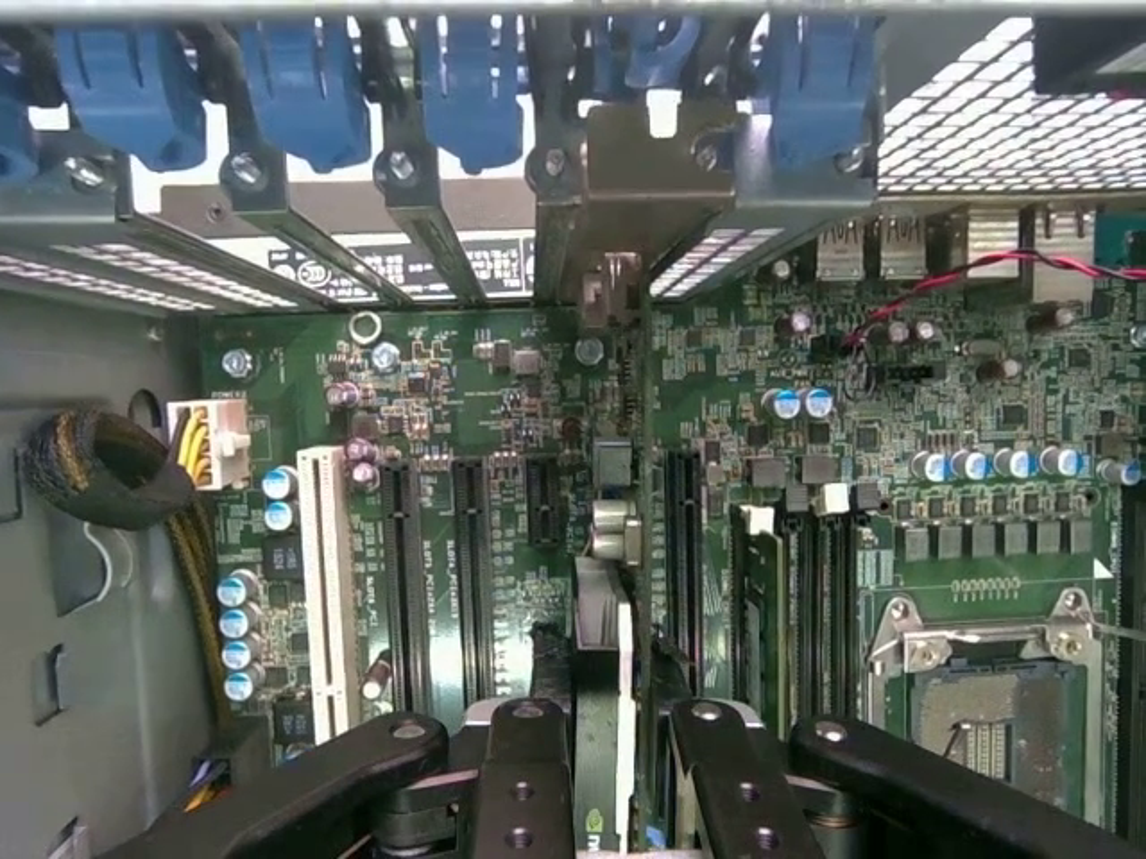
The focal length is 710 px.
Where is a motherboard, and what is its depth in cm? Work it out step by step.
Location: (869, 528)
Edge pixels: (215, 495), (1121, 553)
Size in the image = sqrt((1121 - 215)**2 + (553 - 495)**2) = 908 px
Real size ~ 27.6 cm
Distance = focal length * real size / size in the image = 710 * 27.6 / 908 = 21.6 cm
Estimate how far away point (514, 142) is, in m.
0.087
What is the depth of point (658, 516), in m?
0.208
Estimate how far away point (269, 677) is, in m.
0.204
